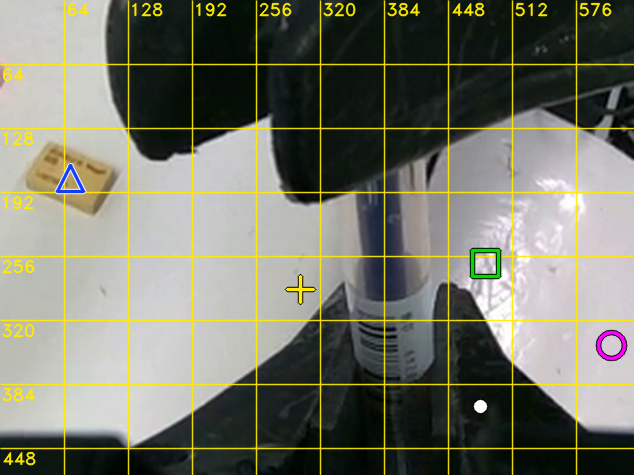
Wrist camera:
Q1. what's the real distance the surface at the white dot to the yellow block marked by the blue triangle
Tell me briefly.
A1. ~13.8 inches

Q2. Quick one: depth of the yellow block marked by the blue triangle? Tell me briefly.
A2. The depth is 16.1 inches.

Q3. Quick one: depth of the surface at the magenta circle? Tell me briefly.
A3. Its depth is about 17.5 inches.

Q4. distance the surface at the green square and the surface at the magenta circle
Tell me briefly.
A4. That's roughly 3.2 inches.

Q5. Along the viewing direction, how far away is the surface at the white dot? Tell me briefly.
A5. 3.4 inches from the camera.

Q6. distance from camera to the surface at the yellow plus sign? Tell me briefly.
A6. Close to 16.7 inches.

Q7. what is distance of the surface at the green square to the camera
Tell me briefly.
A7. Around 17.5 inches.

